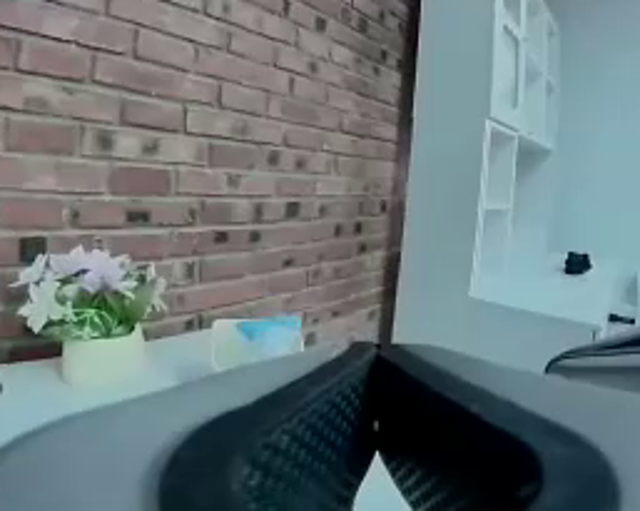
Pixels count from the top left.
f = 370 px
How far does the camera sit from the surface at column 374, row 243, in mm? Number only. 1158
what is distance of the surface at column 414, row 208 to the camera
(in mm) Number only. 1089
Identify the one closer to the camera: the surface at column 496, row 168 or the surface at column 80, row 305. surface at column 80, row 305
